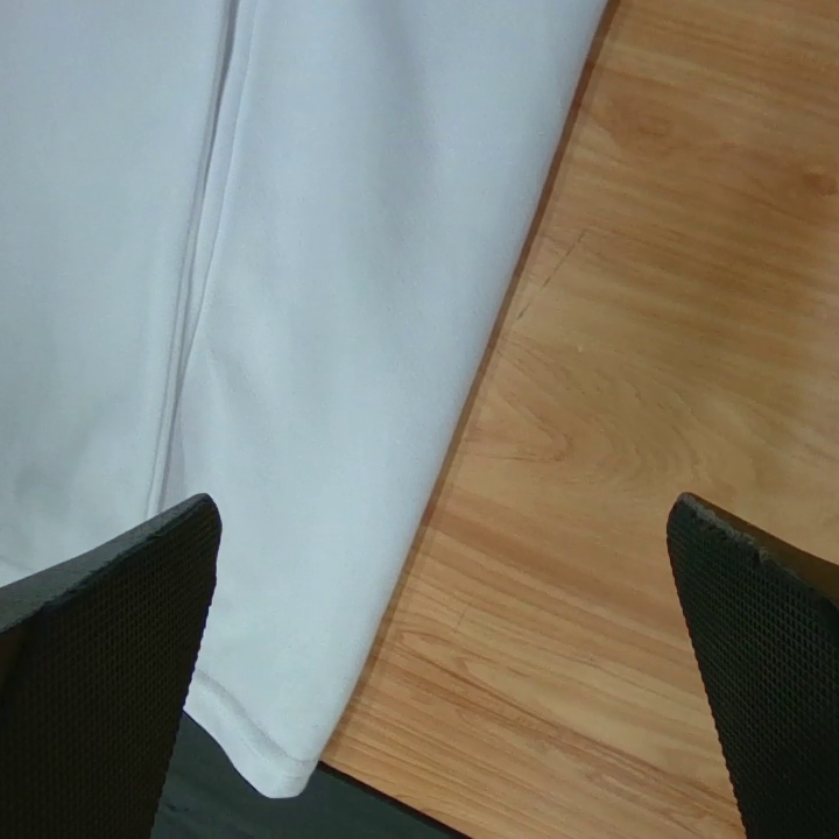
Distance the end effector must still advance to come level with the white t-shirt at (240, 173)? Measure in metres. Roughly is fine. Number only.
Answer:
0.13
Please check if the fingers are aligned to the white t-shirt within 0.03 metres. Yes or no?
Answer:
no
